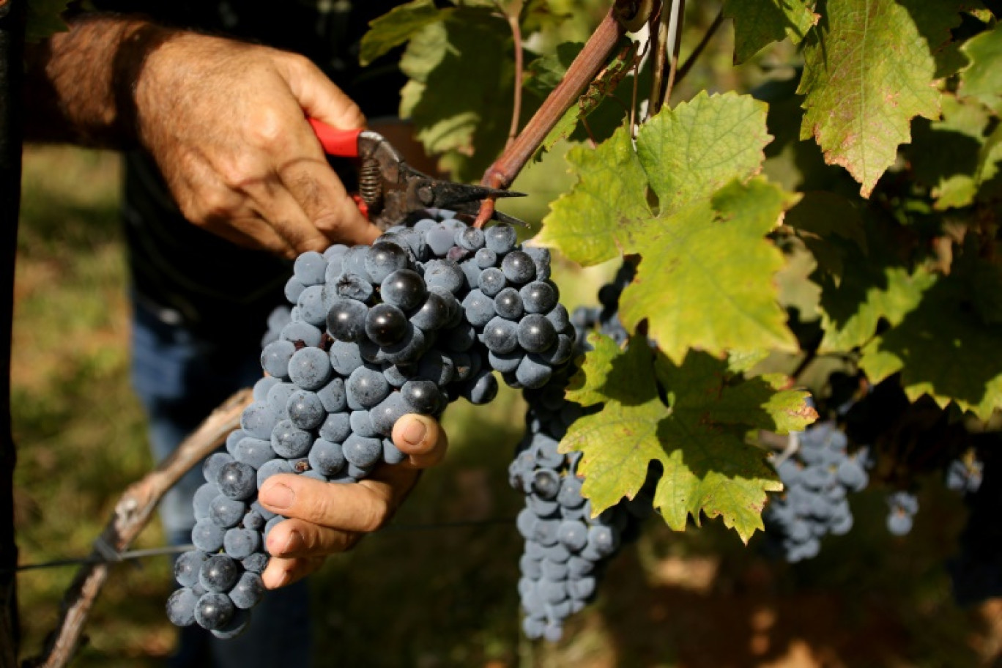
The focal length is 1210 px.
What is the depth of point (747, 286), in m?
0.43
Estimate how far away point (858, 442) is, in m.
0.70
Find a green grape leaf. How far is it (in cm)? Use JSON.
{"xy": [677, 433], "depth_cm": 54.7}
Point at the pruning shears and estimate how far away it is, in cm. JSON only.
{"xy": [402, 180], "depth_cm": 58.6}
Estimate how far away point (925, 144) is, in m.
0.62
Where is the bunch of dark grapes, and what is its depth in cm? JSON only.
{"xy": [366, 382], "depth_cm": 51.4}
